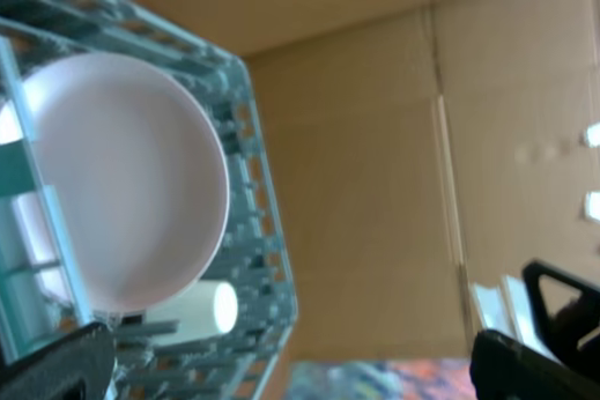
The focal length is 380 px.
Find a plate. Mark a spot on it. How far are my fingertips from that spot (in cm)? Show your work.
Where the fingertips would meet: at (290, 342), depth ≈ 9.5 cm
Plate: at (126, 184), depth ≈ 28.8 cm
Ahead = object depth - fingertip depth = 28.8 - 9.5 = 19.3 cm
Right of the fingertips ≈ -12.8 cm
Down from the fingertips ≈ -5.3 cm
Distance = √(ahead² + right² + down²) = √(19.3² + (-12.8)² + (-5.3)²) = 23.8 cm
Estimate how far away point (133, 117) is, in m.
0.27
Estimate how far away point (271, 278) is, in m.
0.71
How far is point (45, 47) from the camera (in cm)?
35.3
